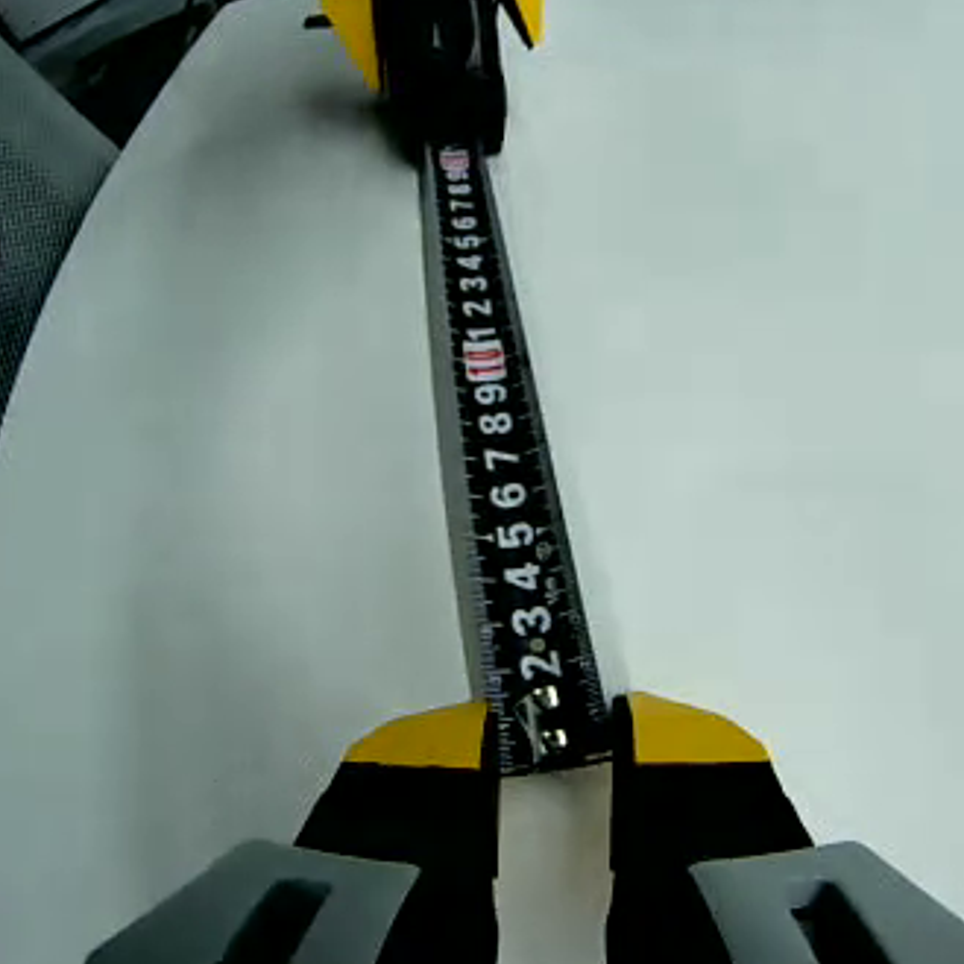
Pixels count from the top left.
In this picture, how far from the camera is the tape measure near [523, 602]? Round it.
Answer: 13 centimeters
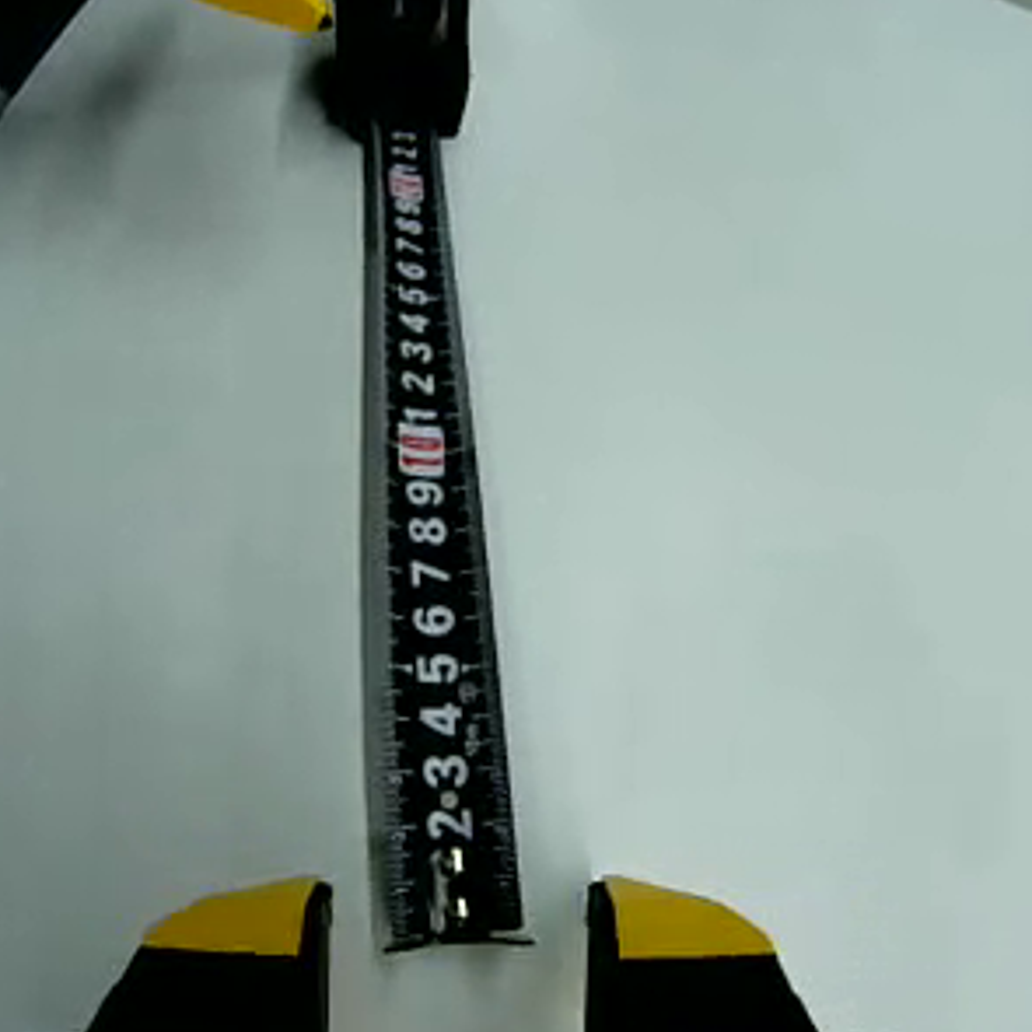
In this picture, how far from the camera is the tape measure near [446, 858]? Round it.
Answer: 12 centimeters
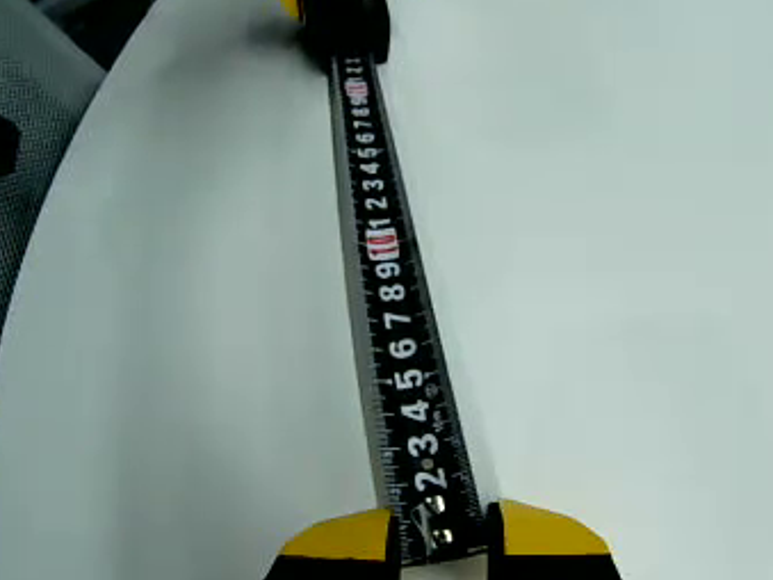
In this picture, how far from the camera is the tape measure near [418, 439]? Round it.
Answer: 13 centimeters
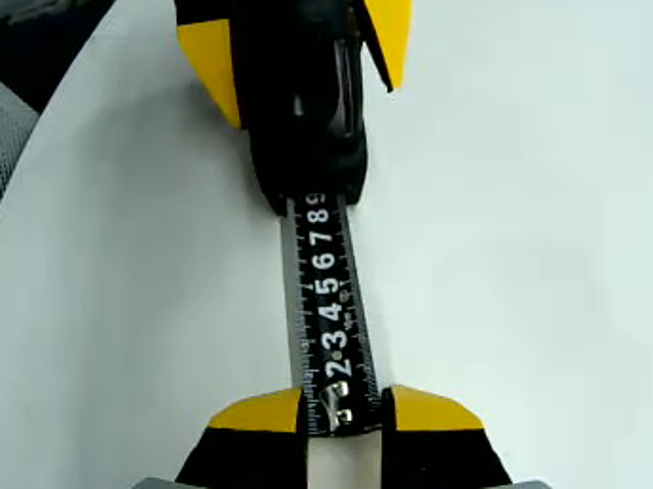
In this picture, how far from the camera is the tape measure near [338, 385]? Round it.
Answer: 12 centimeters
